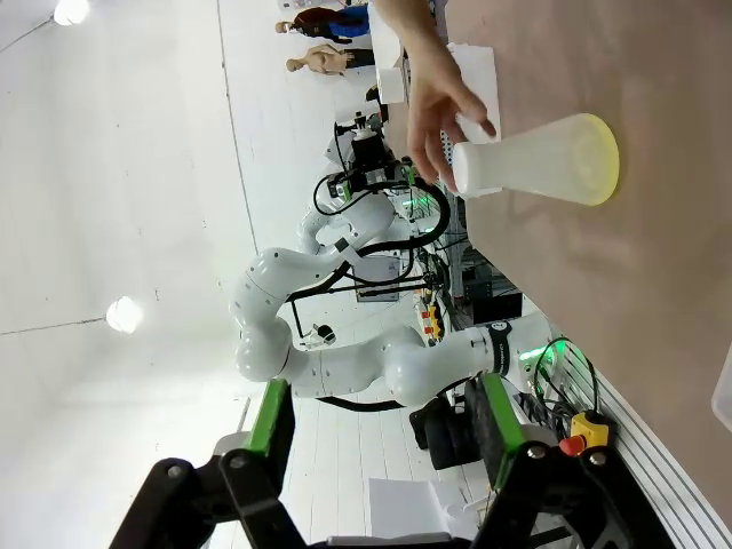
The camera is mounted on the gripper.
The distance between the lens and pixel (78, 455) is 2.769 m.
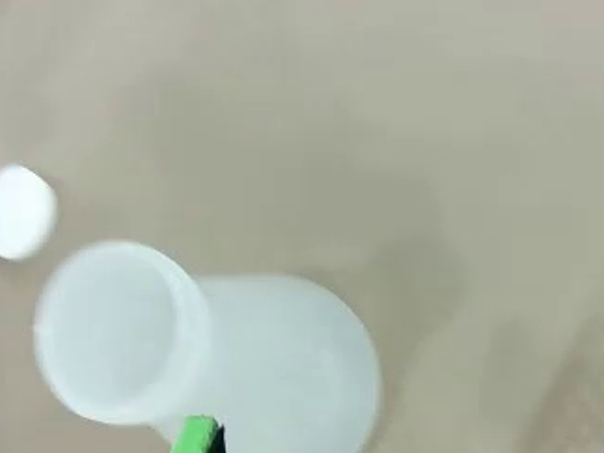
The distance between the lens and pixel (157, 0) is 0.418 m.
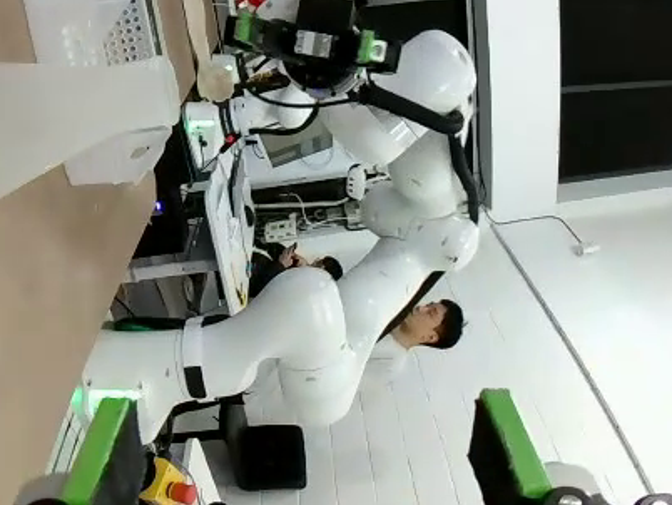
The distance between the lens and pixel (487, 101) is 4.673 m.
